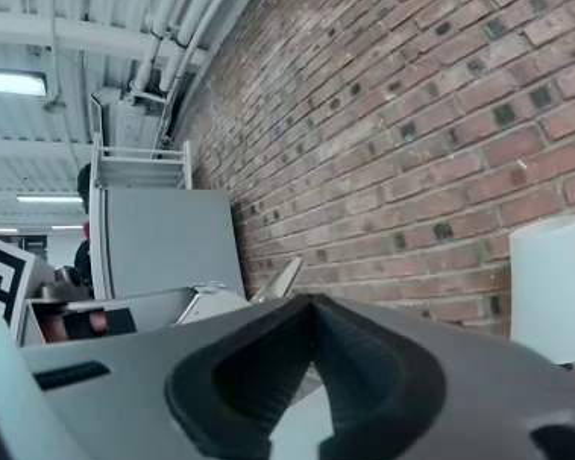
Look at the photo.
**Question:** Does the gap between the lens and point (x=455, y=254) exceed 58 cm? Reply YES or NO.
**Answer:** NO

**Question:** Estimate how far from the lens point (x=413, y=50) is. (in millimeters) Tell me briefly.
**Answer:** Point (x=413, y=50) has a depth from the camera of 374 mm.

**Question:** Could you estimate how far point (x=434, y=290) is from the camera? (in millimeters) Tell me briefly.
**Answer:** Point (x=434, y=290) is at a depth of 448 mm.

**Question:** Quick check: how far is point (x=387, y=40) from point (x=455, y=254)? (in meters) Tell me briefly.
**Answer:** Straight-line distance, point (x=387, y=40) to point (x=455, y=254): 0.539 m.

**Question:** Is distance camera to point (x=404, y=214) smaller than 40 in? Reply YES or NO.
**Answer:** YES

